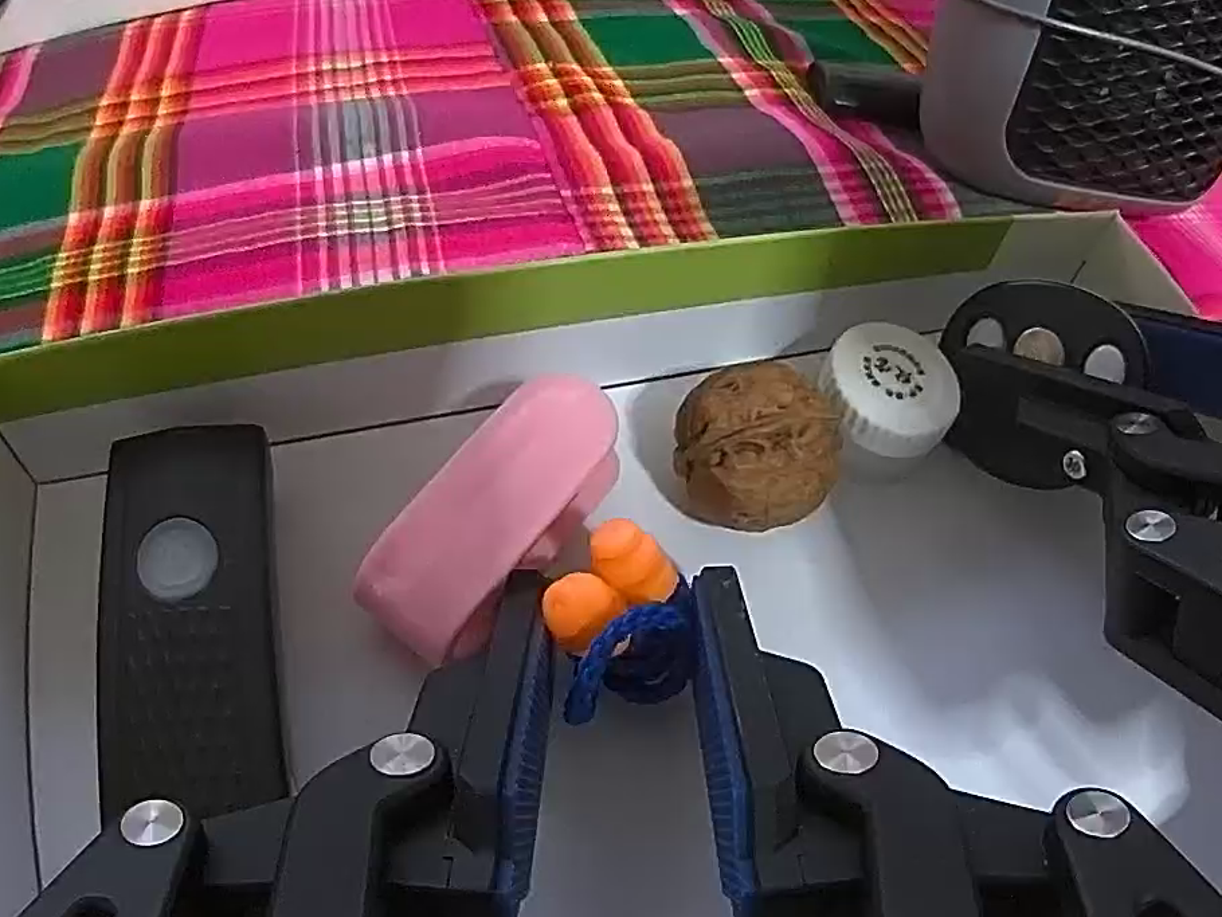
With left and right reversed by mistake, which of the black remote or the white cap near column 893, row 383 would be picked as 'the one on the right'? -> the black remote
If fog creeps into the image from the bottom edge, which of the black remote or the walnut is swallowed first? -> the black remote
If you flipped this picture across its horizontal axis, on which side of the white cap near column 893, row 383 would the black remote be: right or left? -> left
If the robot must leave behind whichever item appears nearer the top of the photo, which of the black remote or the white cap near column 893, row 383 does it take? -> the black remote
